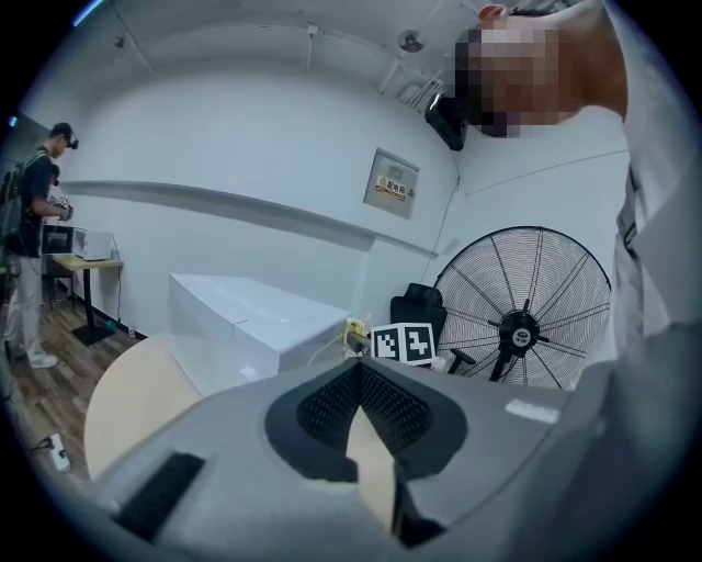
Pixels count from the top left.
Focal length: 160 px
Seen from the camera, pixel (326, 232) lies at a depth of 1.3 m.
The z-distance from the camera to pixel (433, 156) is 1.4 m.
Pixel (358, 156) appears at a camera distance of 1.2 m.
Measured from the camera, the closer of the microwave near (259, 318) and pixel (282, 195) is the microwave near (259, 318).
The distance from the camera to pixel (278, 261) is 1.2 m.
